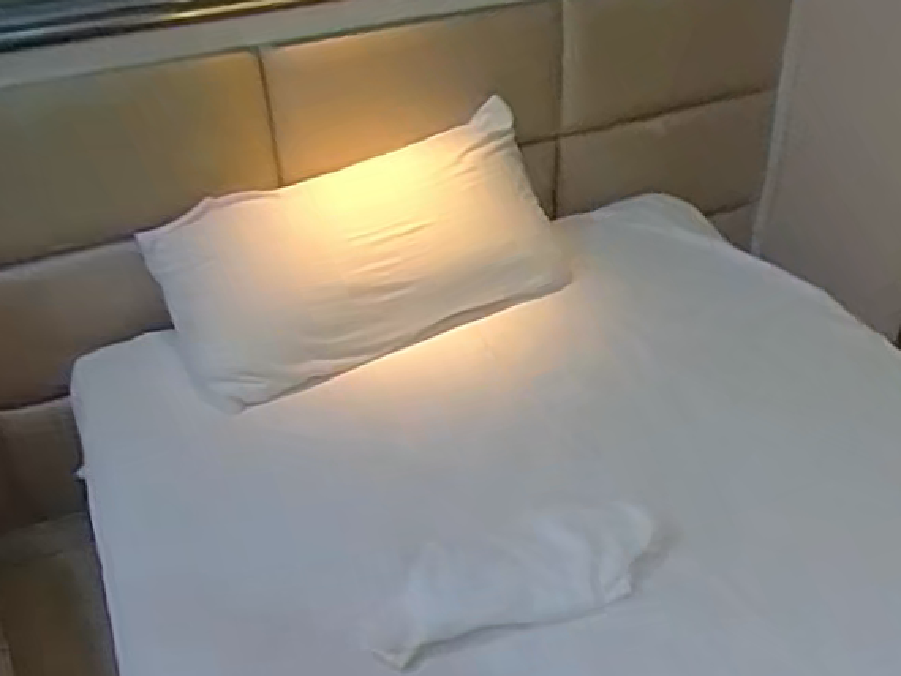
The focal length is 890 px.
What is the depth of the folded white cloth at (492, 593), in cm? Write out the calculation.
Edges: (363, 624), (653, 535)
Real size ≈ 39.0 cm
Apparent size = √((653 − 363)² + (624 − 535)²) = 303 px
Distance from the camera = focal length × real size / apparent size = 890 × 39.0 / 303 = 114.6 cm
